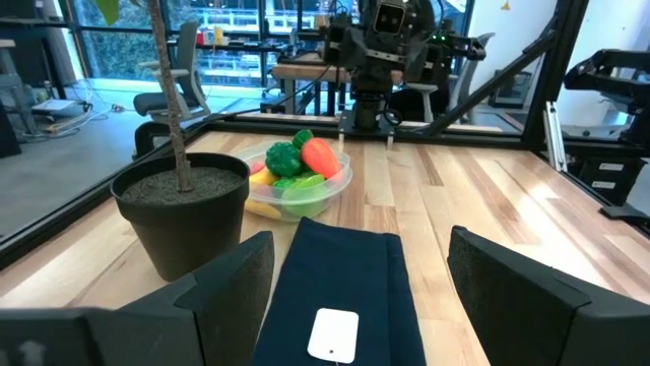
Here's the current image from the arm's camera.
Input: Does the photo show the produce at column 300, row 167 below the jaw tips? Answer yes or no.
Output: no
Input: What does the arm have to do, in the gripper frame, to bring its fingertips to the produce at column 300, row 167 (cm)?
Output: 5.0 to the left, then 7.4 down, then 33.7 forward
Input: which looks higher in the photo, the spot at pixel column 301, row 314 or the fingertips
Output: the fingertips
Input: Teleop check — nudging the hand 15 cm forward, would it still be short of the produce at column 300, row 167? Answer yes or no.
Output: yes
